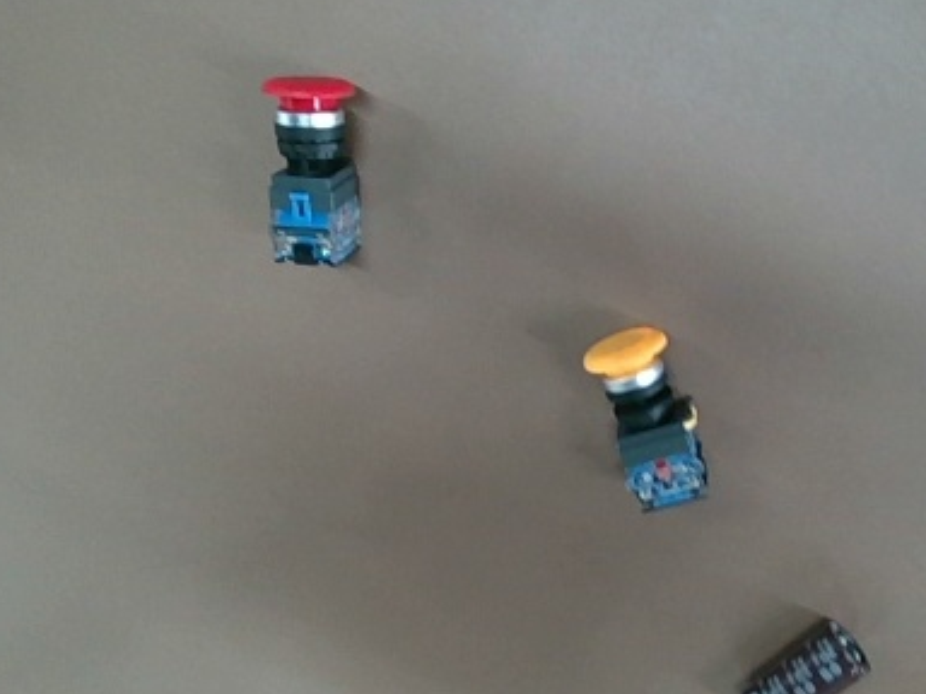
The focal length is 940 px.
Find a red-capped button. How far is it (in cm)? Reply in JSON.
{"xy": [302, 95], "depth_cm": 38.1}
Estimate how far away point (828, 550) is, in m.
0.462
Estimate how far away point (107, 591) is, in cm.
52.5
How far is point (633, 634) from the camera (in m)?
0.492
